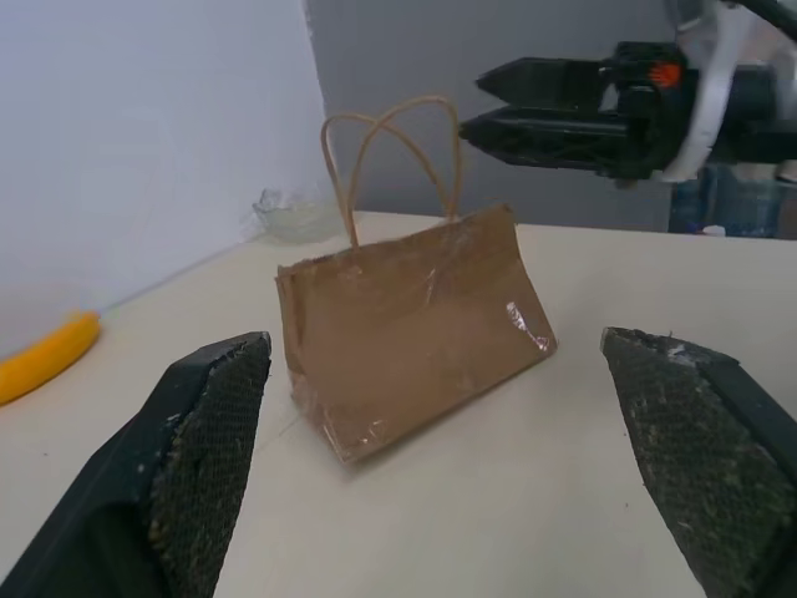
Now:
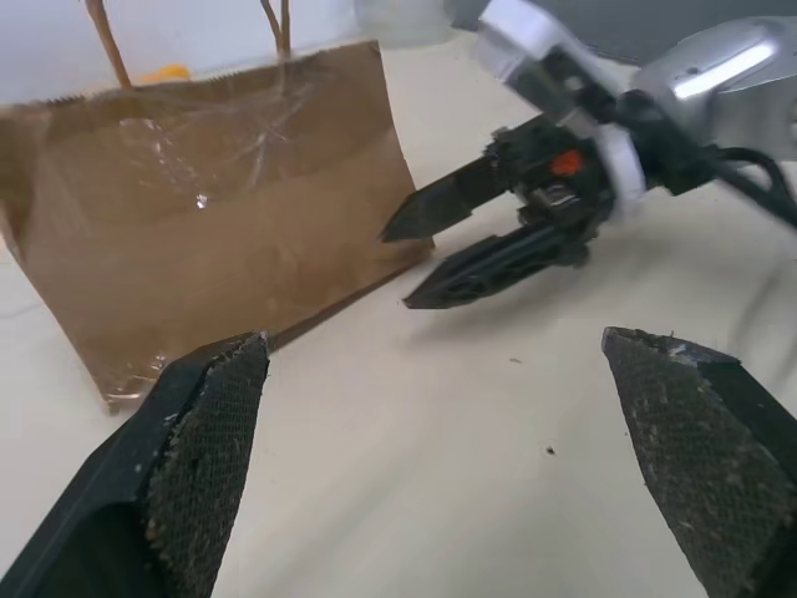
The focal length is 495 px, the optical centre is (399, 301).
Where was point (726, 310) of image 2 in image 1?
hidden
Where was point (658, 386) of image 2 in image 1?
on the gripper
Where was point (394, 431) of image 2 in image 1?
out of view
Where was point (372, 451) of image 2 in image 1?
out of view
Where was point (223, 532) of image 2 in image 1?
on the gripper
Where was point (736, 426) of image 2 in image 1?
on the gripper
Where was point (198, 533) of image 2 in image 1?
on the gripper
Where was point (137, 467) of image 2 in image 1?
on the gripper
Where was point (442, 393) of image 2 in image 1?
out of view
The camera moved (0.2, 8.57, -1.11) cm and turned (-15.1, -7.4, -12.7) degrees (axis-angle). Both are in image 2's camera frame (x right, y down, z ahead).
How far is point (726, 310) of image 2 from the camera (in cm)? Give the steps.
Same point in image 1: hidden, so can't triangulate
Depth ~ 26.0 cm
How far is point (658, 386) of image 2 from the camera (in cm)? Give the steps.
Same point in image 1: it moves with the camera, so can't triangulate
Depth ~ 8.2 cm
